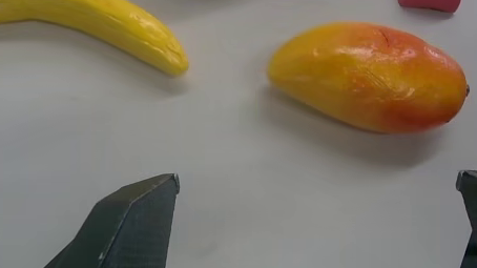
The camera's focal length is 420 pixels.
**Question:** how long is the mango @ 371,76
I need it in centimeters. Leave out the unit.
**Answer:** 10.2

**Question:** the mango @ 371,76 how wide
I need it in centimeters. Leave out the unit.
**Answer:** 5.7

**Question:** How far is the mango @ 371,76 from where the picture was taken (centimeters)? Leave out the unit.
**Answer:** 21.3

